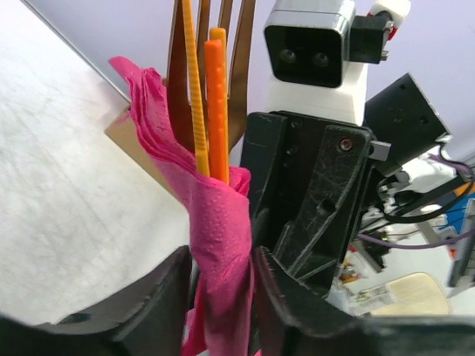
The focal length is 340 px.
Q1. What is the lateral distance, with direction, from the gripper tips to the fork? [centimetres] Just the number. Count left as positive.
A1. 1.2

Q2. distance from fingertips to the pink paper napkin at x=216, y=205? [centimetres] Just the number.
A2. 5.1

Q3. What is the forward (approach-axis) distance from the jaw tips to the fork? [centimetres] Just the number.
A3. 0.9

